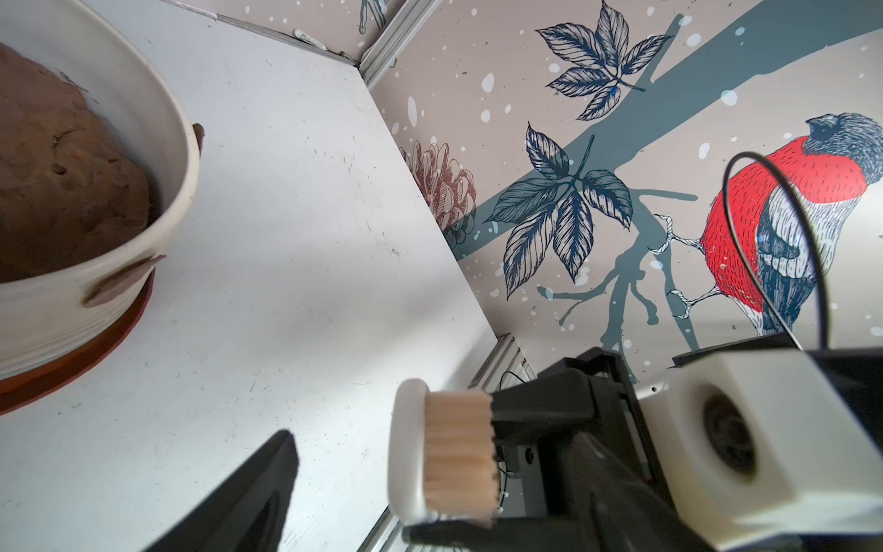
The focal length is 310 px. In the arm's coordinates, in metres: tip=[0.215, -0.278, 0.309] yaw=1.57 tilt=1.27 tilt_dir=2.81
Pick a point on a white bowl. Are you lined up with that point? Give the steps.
White bowl: pixel (142, 117)
Spot straight below the gripper: (180, 497)
Gap right in the image ≈ -0.143 m
Gap up in the image ≈ 0.201 m
Image right, in the arm's axes = (cos(yaw), sin(yaw)) = (cos(1.57), sin(1.57)) = (0.001, 1.000)
Image up, in the arm's axes = (-sin(yaw), cos(yaw)) = (-1.000, 0.001)
Move = gap right × image right + gap up × image up = -0.143 × (0.001, 1.000) + 0.201 × (-1.000, 0.001) = (-0.201, -0.143) m
New position = tip + move = (0.215, -0.278) + (-0.201, -0.143) = (0.014, -0.421) m
Distance to move = √((-0.201)² + (-0.143)²) = 0.247 m
Lined up (within 0.02 m)? 0.247 ≥ 0.02, so no
